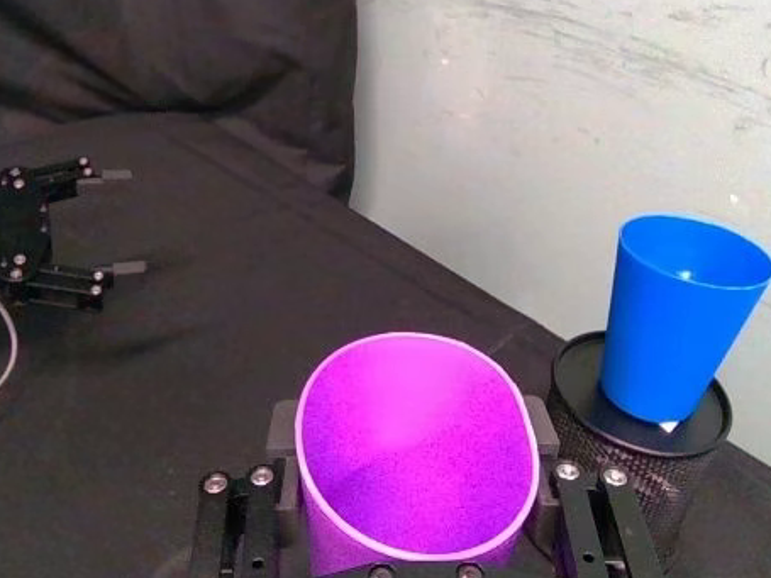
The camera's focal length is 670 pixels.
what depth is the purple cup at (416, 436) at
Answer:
171 millimeters
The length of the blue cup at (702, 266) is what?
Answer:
95 millimeters
